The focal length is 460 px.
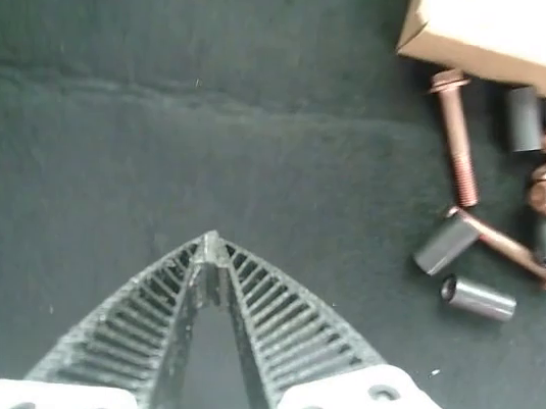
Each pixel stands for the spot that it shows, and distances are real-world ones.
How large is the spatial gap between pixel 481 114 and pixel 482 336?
4.59 inches

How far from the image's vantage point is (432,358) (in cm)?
25.0

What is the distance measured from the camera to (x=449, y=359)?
25.1 centimetres

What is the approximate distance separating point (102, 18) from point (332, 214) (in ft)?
0.513

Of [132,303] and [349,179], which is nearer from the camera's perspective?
[132,303]

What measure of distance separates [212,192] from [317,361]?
15.9 centimetres

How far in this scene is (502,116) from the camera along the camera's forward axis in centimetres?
24.9

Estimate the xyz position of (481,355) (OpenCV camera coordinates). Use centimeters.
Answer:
(10.9, 7.9, 25.2)

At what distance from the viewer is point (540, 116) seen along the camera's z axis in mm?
249

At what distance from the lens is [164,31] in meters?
0.237

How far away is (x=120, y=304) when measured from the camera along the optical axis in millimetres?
99

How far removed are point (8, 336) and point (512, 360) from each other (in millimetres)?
263

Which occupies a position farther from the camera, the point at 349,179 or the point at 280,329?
the point at 349,179

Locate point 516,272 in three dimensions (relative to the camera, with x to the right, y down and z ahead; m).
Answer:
(0.130, 0.036, 0.254)

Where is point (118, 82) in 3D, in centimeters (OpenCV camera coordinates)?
(-8.0, -6.3, 23.6)

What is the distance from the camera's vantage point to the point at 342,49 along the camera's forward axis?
24.3cm

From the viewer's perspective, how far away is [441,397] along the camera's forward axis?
0.252 m

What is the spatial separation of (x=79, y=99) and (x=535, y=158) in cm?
24.1

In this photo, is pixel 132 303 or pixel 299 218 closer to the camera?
pixel 132 303

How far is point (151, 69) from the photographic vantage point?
23.7 centimetres

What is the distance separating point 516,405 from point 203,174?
8.11 inches
